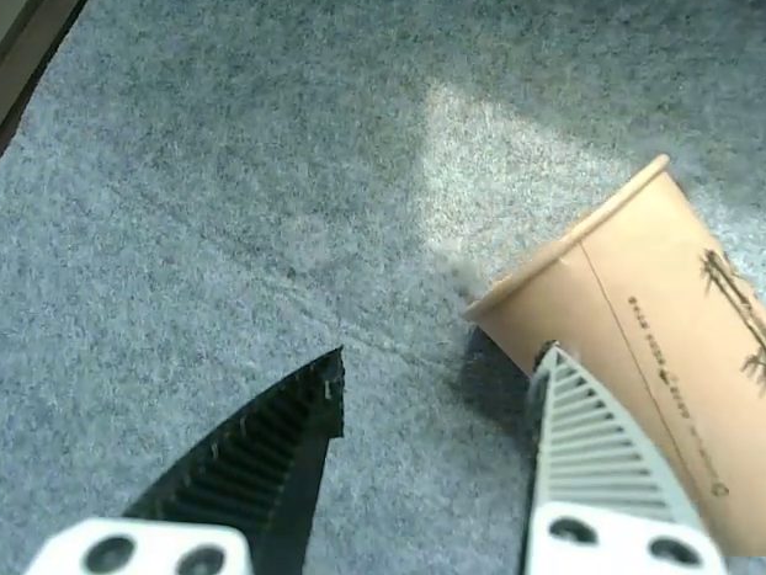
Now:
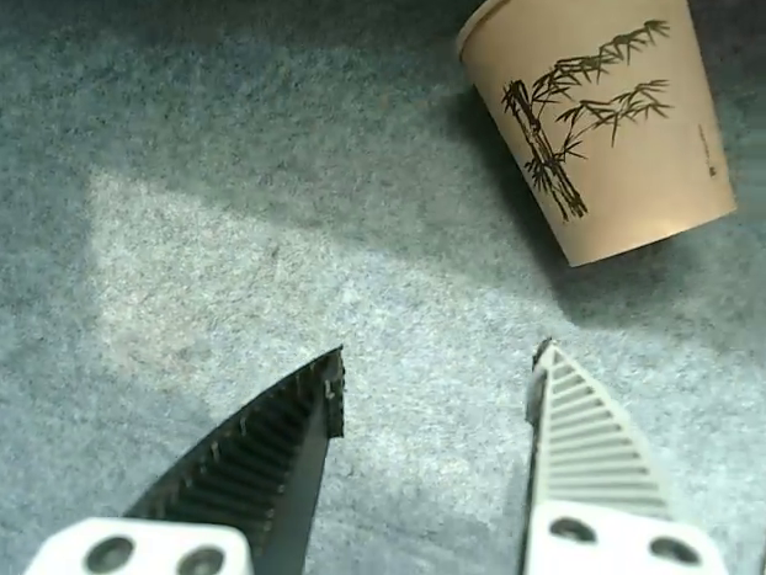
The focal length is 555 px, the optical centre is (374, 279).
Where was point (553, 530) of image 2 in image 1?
on the gripper
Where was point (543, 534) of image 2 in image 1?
on the gripper
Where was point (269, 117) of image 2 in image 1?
[651, 47]
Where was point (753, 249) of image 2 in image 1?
out of view
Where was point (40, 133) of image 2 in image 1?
[374, 37]
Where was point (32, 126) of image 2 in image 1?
[367, 28]
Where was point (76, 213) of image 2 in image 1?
[408, 127]
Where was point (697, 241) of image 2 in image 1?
out of view
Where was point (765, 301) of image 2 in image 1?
out of view
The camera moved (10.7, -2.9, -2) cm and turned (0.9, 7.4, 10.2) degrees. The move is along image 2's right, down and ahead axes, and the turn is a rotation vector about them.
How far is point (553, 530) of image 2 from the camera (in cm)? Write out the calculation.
Same point in image 1: it moves with the camera, so can't triangulate
Depth by eye ≈ 7.7 cm
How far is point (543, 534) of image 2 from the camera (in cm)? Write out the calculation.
Same point in image 1: it moves with the camera, so can't triangulate
Depth by eye ≈ 7.4 cm
